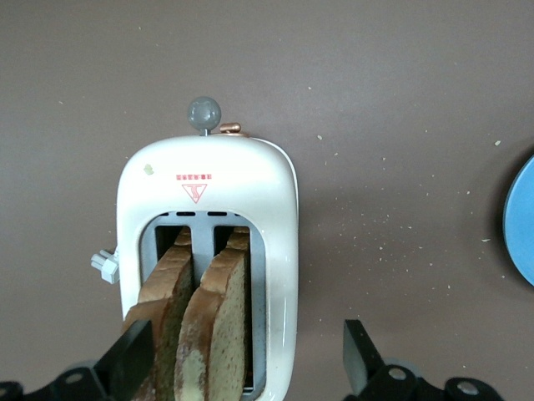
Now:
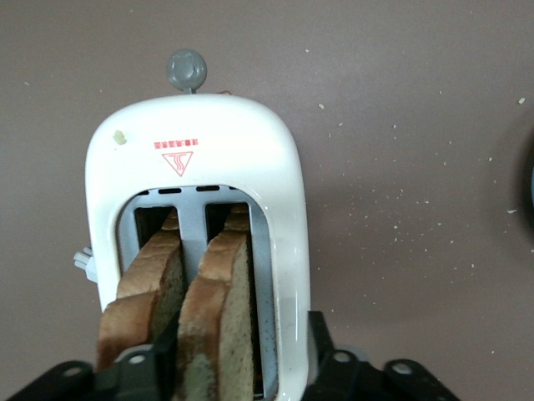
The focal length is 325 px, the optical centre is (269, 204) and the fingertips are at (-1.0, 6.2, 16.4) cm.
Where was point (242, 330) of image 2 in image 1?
[234, 333]
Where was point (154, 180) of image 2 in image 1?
[174, 205]
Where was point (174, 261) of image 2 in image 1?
[185, 273]
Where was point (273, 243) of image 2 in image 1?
[267, 261]
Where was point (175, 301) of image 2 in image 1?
[183, 306]
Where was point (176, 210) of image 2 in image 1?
[189, 230]
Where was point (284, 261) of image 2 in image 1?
[276, 277]
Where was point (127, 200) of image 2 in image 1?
[150, 219]
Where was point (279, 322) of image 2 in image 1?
[270, 328]
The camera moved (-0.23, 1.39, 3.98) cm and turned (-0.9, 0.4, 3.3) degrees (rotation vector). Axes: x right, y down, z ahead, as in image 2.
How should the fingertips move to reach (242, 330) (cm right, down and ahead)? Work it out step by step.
Same point in image 1: (234, 333)
Lens distortion: small
With the camera's turn undone = (234, 333) rotated by (0.9, -0.4, -3.3) degrees = (239, 329)
Shift in x = 239 - 242 = -3 px, too small to triangulate
Depth ≈ 16.8 cm
Right of the camera = (x - centre x) * depth / focal length = (242 - 269) * 16.8 / 325 = -1.4 cm
Down from the camera = (y - centre y) * depth / focal length = (330 - 204) * 16.8 / 325 = 6.5 cm
From the fingertips = (right, down, depth) - fingertips = (-1.4, 6.5, 16.8) - (-1.0, 6.2, 16.4) = (-0.4, 0.3, 0.4) cm
Would closing now pinch that exact spot? yes
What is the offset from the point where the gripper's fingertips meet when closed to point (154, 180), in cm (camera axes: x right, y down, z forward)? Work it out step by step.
Same point in image 1: (174, 205)
Lens distortion: small
With the camera's turn undone = (174, 205) rotated by (0.9, -0.4, -3.3) degrees = (172, 205)
Shift in y = 205 - 180 = 25 px
Pixels from centre = 205 - 204 = 1 px
Depth = (focal length * move down - pixels from centre * move ahead) / shift = (325 * 1.39 - 1 * 3.98) / 25 = (451.75 - 3.98) / 25 = 447.77 / 25 = 17.9 cm
Right of the camera = (x - centre x) * depth / focal length = (154 - 269) * 17.9 / 325 = -6.3 cm
Down from the camera = (y - centre y) * depth / focal length = (180 - 204) * 17.9 / 325 = -1.3 cm
From the fingertips = (right, down, depth) - fingertips = (-6.3, -1.3, 17.9) - (-1.0, 6.2, 16.4) = (-5.3, -7.5, 1.5) cm
Would closing now pinch that exact spot? no
